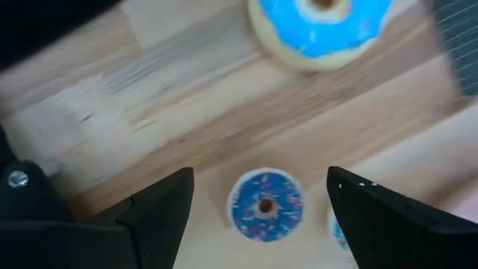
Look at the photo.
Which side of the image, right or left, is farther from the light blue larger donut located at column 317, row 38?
left
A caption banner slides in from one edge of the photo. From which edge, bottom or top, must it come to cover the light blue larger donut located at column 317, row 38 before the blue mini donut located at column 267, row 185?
top
